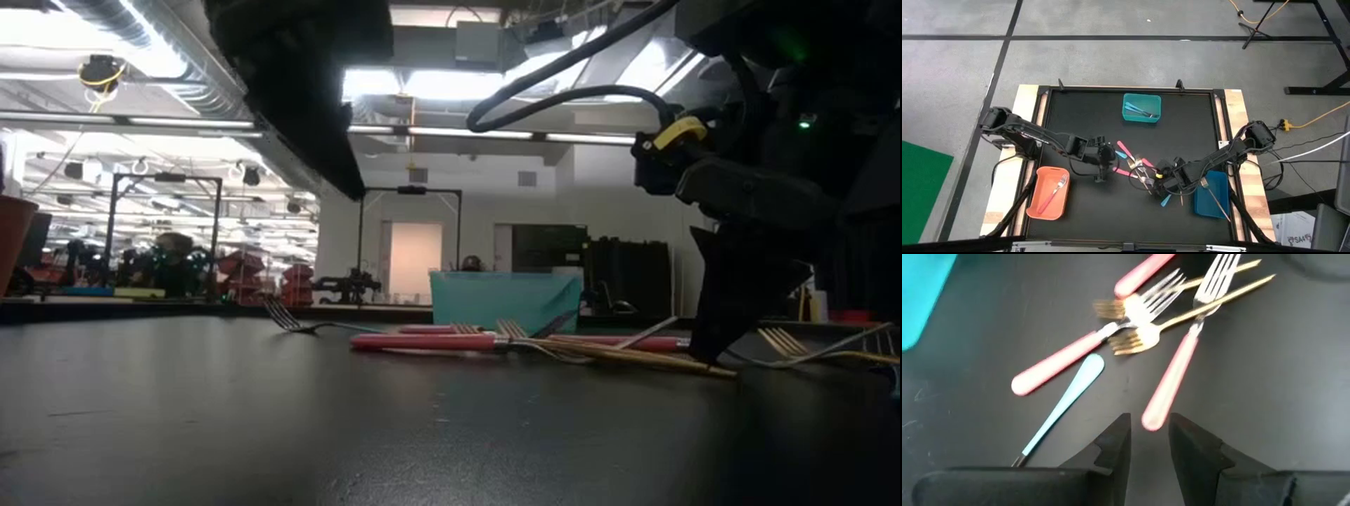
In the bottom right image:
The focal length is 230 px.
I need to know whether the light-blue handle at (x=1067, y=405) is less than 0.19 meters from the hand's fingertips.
yep

